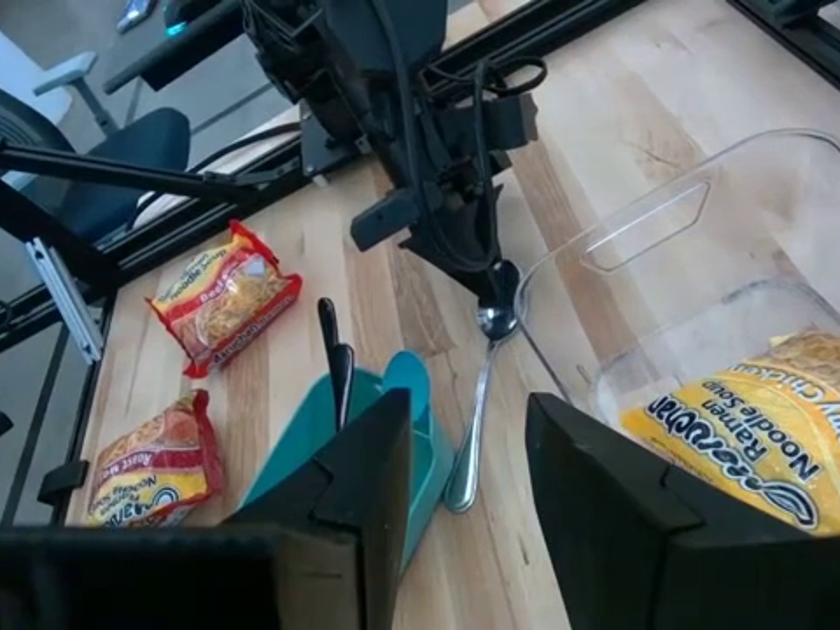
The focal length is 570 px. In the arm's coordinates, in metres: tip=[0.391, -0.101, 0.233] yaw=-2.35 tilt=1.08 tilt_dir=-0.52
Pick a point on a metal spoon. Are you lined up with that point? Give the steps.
Metal spoon: pixel (497, 322)
Where the gripper would land if it went straight down: (646, 622)
Offset right in the picture ≈ -0.057 m
Offset up in the picture ≈ 0.198 m
Picture right, in the arm's axes = (cos(yaw), sin(yaw)) = (cos(-2.35), sin(-2.35)) = (-0.703, -0.711)
Picture up, in the arm's axes = (-sin(yaw), cos(yaw)) = (0.711, -0.703)
Move = offset right × picture right + offset up × picture up = -0.057 × (-0.703, -0.711) + 0.198 × (0.711, -0.703) = (0.181, -0.099) m
New position = tip + move = (0.391, -0.101) + (0.181, -0.099) = (0.572, -0.200) m
Distance to move = √(0.181² + (-0.099)²) = 0.206 m
Lined up (within 0.02 m)? 0.206 ≥ 0.02, so no
